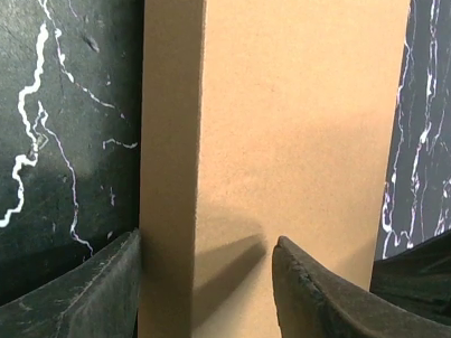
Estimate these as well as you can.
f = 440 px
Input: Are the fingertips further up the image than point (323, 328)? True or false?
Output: true
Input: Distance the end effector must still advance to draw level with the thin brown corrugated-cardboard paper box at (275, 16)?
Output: around 0.044 m
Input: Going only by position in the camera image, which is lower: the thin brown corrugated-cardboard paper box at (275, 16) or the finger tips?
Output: the finger tips
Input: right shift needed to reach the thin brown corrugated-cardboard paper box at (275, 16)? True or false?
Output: true
